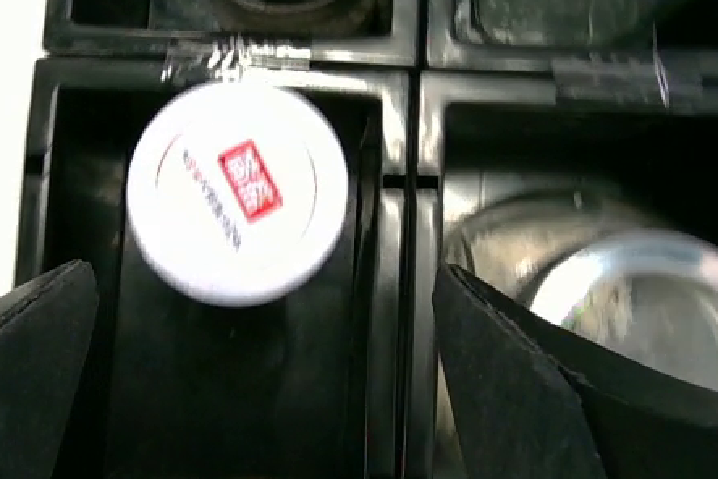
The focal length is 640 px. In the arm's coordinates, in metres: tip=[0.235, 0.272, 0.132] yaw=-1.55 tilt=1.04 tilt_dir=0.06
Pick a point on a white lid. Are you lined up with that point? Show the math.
White lid: pixel (236, 173)
Going straight down, the gripper lands at: (271, 282)
Offset right in the picture ≈ -0.010 m
Offset up in the picture ≈ 0.029 m
Picture right, in the arm's axes = (cos(yaw), sin(yaw)) = (cos(-1.55), sin(-1.55)) = (0.021, -1.000)
Picture up, in the arm's axes = (-sin(yaw), cos(yaw)) = (1.000, 0.021)
Move = offset right · picture right + offset up · picture up = -0.010 · (0.021, -1.000) + 0.029 · (1.000, 0.021) = (0.029, 0.011) m
Target = tip + move = (0.235, 0.272) + (0.029, 0.011) = (0.264, 0.283) m
Distance to move = √(0.029² + 0.011²) = 0.031 m
Lined up (within 0.02 m)? 0.031 ≥ 0.02, so no
